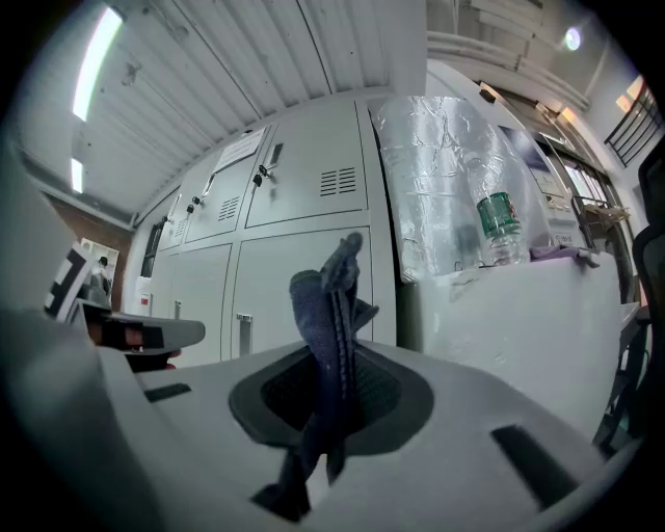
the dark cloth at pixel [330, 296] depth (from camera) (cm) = 9
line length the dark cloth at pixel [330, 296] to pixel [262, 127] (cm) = 69
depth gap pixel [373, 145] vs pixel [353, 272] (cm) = 18
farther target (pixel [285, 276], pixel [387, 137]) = pixel [387, 137]
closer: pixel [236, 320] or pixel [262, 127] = pixel [236, 320]
